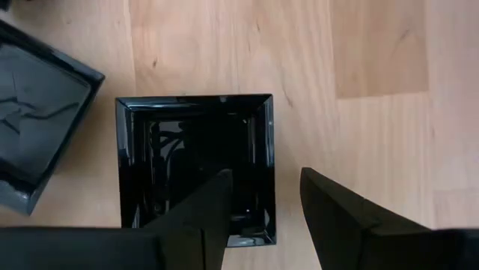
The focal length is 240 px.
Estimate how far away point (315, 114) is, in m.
0.114
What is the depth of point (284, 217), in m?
0.114
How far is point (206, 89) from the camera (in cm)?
11.1
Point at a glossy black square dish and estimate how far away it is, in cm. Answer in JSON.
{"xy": [188, 137], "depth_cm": 10.6}
